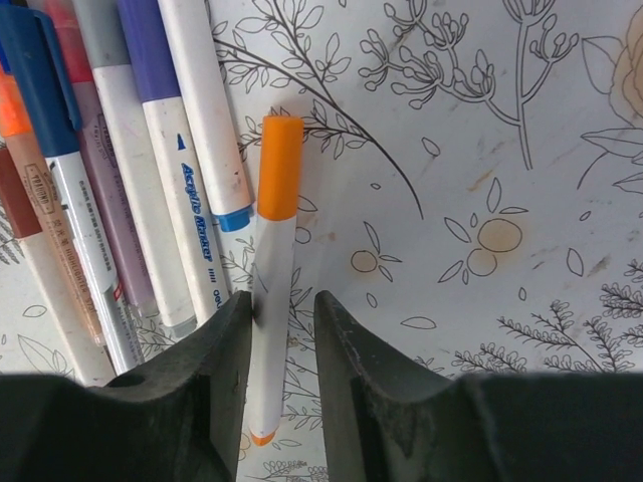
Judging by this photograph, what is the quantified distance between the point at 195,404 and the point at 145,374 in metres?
0.02

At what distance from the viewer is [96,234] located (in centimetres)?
13.4

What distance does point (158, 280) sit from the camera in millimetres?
143

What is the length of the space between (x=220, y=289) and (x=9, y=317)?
100 millimetres

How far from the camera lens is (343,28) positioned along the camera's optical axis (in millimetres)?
123

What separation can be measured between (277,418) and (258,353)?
3.0 centimetres

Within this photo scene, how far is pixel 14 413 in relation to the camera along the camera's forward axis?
3.1cm

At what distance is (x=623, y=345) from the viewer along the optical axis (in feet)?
0.48

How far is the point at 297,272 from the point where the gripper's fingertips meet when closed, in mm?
11

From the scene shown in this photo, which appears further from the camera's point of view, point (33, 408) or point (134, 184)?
point (134, 184)

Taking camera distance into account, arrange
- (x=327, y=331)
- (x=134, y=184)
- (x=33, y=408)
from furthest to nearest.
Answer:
(x=134, y=184), (x=327, y=331), (x=33, y=408)

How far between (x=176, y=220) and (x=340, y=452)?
8.7 centimetres

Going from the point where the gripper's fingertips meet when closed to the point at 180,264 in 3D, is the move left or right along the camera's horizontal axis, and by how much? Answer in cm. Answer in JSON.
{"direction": "left", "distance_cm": 3.4}

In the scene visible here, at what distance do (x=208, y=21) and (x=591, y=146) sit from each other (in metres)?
0.11

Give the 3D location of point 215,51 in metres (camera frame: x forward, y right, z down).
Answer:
(0.125, -0.031, -0.055)

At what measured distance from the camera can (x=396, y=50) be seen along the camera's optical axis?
12.4cm

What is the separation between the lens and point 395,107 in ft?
0.42

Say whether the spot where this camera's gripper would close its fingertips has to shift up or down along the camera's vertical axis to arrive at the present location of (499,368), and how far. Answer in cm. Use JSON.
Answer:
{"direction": "down", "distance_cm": 2.4}

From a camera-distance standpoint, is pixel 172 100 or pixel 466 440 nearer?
pixel 466 440

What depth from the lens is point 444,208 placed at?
13.8 centimetres

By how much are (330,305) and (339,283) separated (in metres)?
0.03

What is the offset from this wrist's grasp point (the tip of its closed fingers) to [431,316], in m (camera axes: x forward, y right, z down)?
(0.003, 0.051, 0.006)

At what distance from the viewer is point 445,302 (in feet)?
0.49

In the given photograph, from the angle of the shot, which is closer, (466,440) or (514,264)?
(466,440)

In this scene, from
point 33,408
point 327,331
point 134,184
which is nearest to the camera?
point 33,408

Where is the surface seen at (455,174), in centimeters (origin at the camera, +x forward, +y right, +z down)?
(13.4, 4.0, -2.0)

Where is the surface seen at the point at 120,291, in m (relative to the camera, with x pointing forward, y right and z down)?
(0.144, -0.069, 0.017)
